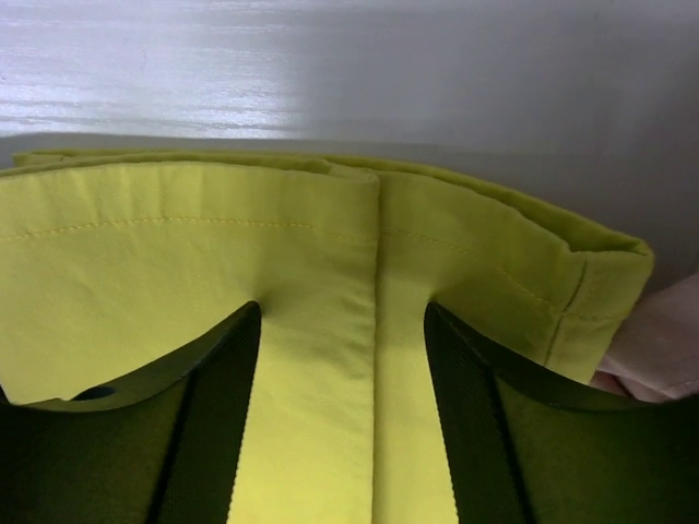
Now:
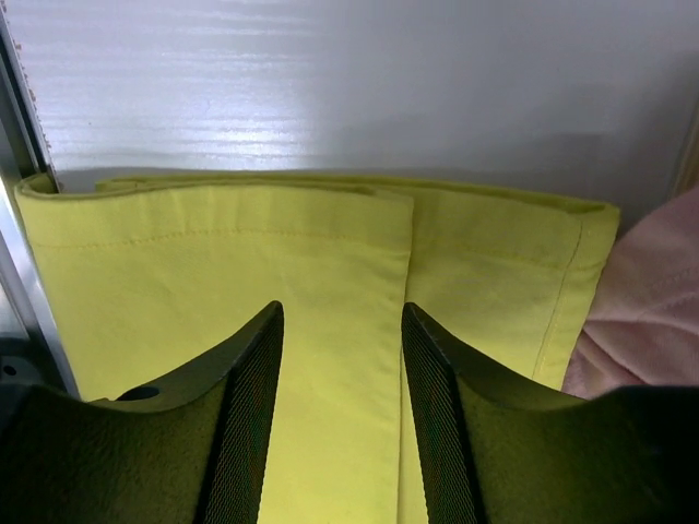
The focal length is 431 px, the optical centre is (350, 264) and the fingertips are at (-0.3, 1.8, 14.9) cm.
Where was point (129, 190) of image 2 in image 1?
[52, 165]
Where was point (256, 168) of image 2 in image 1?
[208, 140]
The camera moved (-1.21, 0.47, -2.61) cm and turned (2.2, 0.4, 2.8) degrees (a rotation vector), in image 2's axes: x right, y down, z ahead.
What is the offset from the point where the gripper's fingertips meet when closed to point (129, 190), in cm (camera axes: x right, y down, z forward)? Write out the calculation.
In image 1: (52, 165)
Lens distortion: small
Corrected for the turn = (52, 165) rotated by (-2.2, -0.4, -2.8) degrees = (46, 196)
Shift in x = 46 − 129 = -83 px
Pixels from centre = 46 − 350 = -304 px
Depth = (focal length × move right − pixels from centre × move ahead) ÷ shift = (431 × (-1.21) − (-304) × (-2.61)) ÷ (-83) = (-521.51 − 793.44) ÷ (-83) = -1314.95 ÷ (-83) = 15.8 cm
Right of the camera ≈ -8.2 cm
Down from the camera ≈ -2.8 cm
From the fingertips = (right, down, depth) − fingertips = (-8.2, -2.8, 15.8) − (-0.3, 1.8, 14.9) = (-7.9, -4.6, 0.9) cm
Between the fingers? no
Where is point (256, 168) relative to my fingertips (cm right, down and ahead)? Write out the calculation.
In image 1: (208, 140)
Lens distortion: small
Corrected for the turn = (208, 140) rotated by (-2.2, -0.4, -2.8) degrees = (201, 165)
Shift in x = 201 − 256 = -55 px
Pixels from centre = 201 − 350 = -149 px
Depth = (focal length × move right − pixels from centre × move ahead) ÷ shift = (431 × (-1.21) − (-149) × (-2.61)) ÷ (-55) = (-521.51 − 388.89) ÷ (-55) = -910.4 ÷ (-55) = 16.6 cm
Right of the camera = (x − centre x) × depth ÷ focal length = (256 − 350) × 16.6 ÷ 431 = -3.6 cm
Down from the camera = (y − centre y) × depth ÷ focal length = (168 − 264) × 16.6 ÷ 431 = -3.7 cm
From the fingertips = (right, down, depth) − fingertips = (-3.6, -3.7, 16.6) − (-0.3, 1.8, 14.9) = (-3.3, -5.5, 1.7) cm
Between the fingers? no
